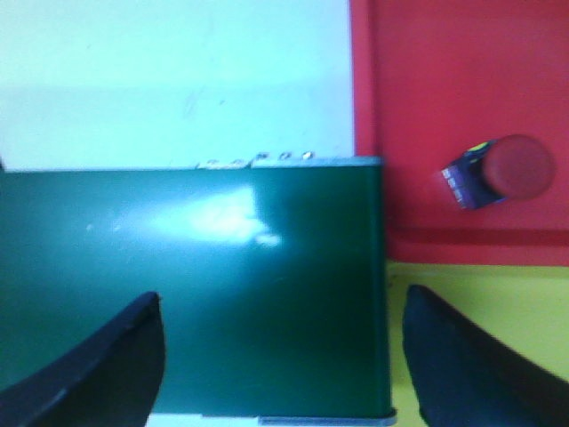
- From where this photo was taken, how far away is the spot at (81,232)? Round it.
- Its depth is about 26 centimeters.
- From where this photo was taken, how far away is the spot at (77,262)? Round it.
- Its depth is about 26 centimeters.
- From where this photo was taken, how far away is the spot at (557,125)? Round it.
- Its depth is about 33 centimeters.
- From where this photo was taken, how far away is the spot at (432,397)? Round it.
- Its depth is about 10 centimeters.
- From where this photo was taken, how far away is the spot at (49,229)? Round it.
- Its depth is about 26 centimeters.
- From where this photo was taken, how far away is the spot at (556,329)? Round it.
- Its depth is about 32 centimeters.
